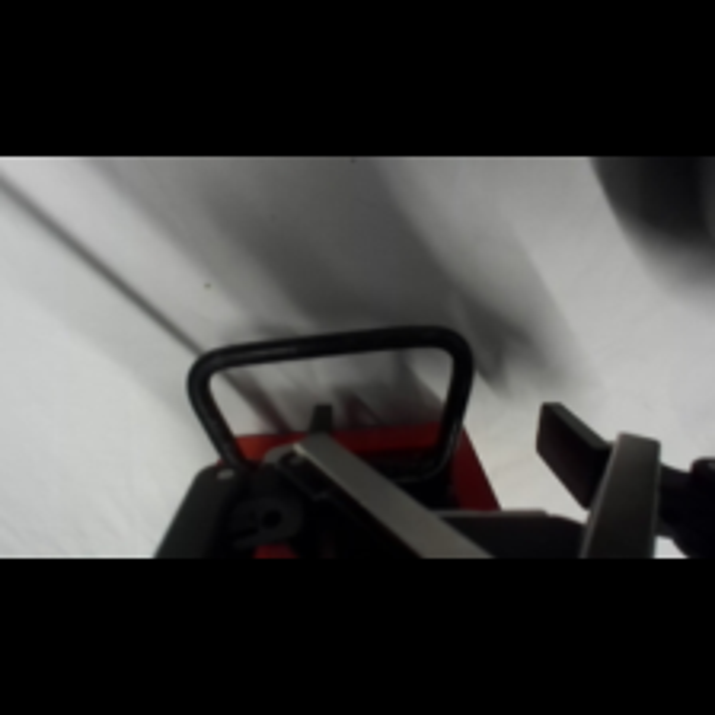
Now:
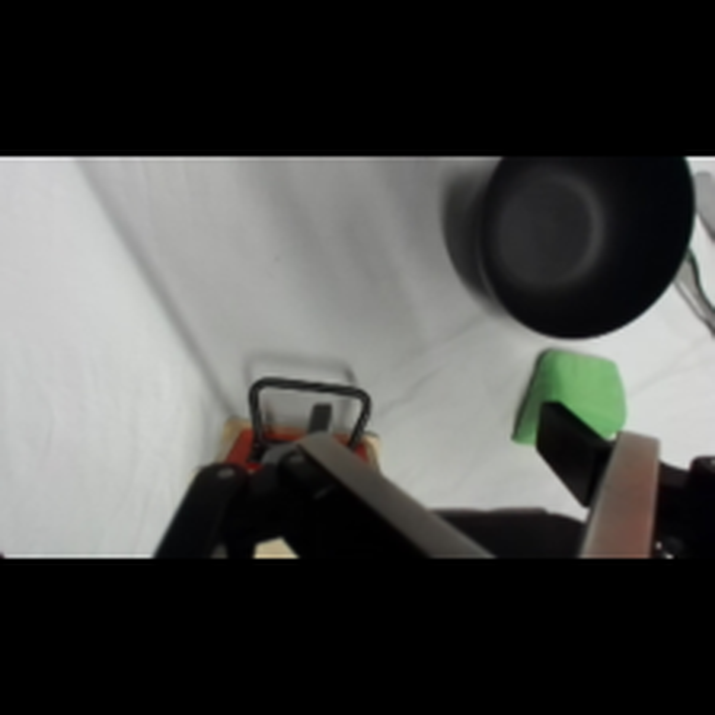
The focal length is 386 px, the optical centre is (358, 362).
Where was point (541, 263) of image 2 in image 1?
out of view
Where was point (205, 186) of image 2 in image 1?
out of view
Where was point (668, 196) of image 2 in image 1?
out of view
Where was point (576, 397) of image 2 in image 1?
out of view
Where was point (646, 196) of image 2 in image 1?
out of view
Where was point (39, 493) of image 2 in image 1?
out of view
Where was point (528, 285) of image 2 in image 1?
out of view
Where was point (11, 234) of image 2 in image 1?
out of view
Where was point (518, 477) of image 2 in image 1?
out of view
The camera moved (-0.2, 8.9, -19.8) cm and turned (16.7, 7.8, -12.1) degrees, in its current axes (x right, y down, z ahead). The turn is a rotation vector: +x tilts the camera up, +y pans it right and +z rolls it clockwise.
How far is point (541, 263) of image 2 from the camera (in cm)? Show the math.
In image 1: out of view, so can't triangulate
Depth: about 36.8 cm
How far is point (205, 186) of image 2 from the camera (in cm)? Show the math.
In image 1: out of view, so can't triangulate
Depth: about 33.0 cm
